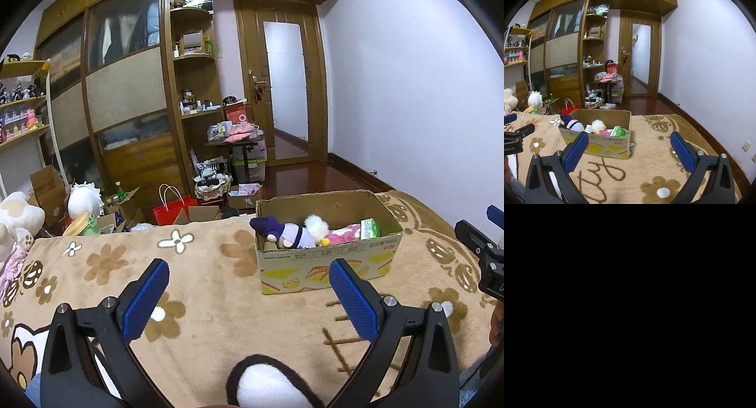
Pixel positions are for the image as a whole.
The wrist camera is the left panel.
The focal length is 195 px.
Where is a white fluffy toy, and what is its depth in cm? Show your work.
Position in the image: (316, 226)
Edges: (310, 215), (324, 238)
Apparent size = √((324 − 310)² + (238 − 215)²) = 27 px
Actual size ≈ 5.1 cm
Distance from the camera = focal length × actual size ÷ apparent size = 195 × 5.1 ÷ 27 = 36.8 cm
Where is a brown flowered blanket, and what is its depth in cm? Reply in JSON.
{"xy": [201, 277], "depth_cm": 35.6}
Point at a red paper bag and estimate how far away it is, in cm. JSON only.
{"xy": [171, 210], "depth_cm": 90.4}
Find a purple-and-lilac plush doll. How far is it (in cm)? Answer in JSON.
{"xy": [285, 233], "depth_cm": 26.8}
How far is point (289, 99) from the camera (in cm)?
181.2
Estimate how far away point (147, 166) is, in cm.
133.6
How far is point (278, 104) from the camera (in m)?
1.84
